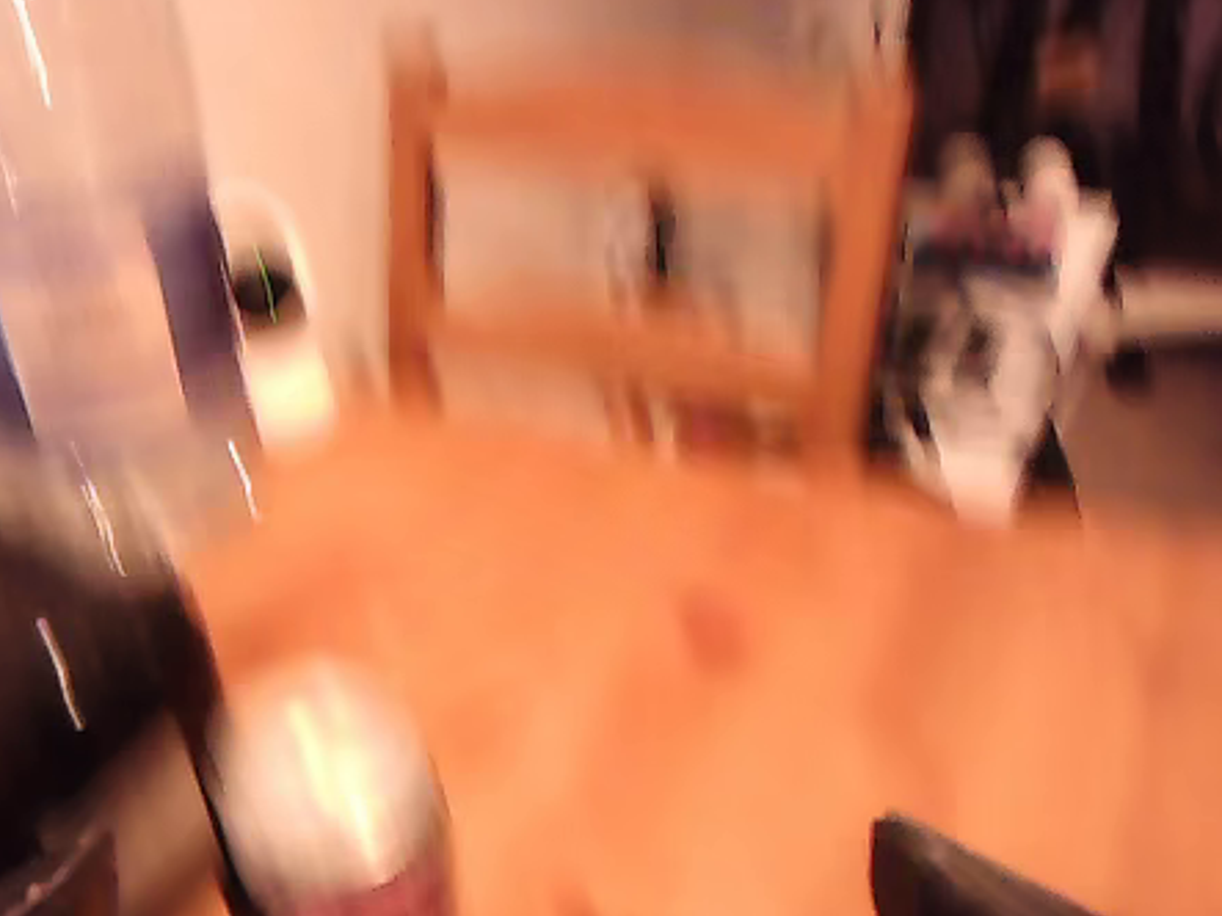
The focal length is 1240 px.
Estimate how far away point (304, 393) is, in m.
0.732
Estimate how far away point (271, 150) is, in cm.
82.5
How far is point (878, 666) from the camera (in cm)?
53.5
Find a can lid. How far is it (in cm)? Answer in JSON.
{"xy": [326, 779], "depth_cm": 33.5}
